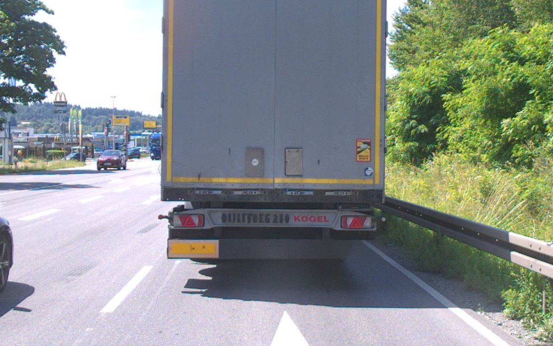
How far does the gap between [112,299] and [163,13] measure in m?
3.06

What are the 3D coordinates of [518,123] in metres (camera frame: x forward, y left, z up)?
(19.70, -6.48, 1.25)

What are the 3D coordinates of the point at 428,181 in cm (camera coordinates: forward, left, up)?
(2228, -459, -23)

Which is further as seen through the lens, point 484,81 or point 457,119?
point 457,119

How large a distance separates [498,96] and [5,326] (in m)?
16.9

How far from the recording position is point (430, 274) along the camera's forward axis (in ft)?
32.6

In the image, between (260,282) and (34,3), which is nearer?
(260,282)

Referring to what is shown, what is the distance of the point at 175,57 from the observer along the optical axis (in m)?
8.26

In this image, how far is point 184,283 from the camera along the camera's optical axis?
28.8ft

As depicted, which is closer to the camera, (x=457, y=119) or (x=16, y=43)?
(x=457, y=119)

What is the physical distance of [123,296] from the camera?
8.15 meters

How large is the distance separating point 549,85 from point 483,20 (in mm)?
16556

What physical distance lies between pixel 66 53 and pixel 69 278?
50.9 metres

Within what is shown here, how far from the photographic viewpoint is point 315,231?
9.17 m

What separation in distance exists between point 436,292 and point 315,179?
187 cm

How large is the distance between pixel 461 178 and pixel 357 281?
12.8 metres

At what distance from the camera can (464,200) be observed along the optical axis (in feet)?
59.0

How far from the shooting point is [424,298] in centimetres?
818

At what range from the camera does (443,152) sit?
1118 inches

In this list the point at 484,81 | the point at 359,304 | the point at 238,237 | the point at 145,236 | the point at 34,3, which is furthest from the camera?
the point at 34,3

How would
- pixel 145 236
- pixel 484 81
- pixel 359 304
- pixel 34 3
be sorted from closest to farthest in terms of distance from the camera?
pixel 359 304, pixel 145 236, pixel 484 81, pixel 34 3

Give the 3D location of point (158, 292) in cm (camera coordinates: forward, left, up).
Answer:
(835, 132, -127)

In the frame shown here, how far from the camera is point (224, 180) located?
27.3 feet
